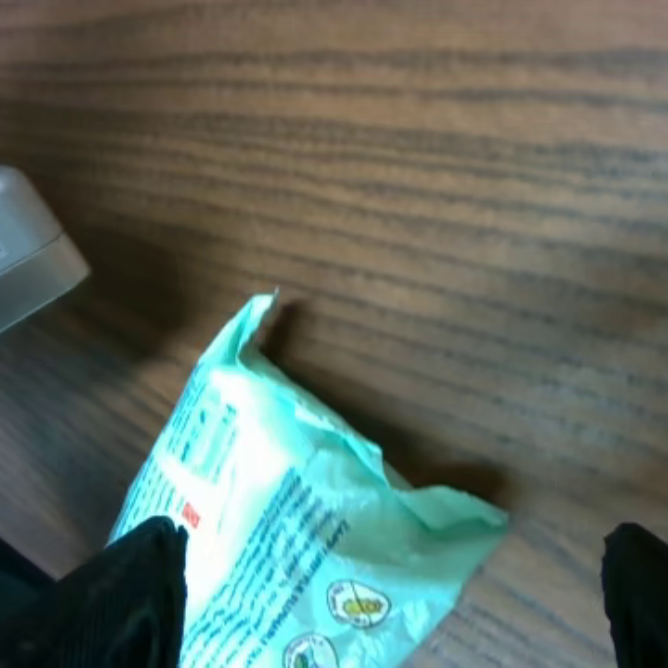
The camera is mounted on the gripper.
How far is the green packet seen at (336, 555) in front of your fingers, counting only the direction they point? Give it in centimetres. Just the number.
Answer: 1.7
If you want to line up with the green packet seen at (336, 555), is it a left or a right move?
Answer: left
